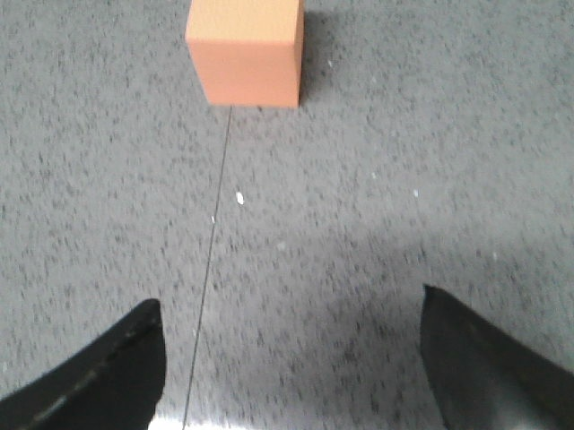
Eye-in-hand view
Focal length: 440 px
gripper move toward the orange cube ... left: 1.0 inches; up: 2.7 inches; forward: 6.2 inches
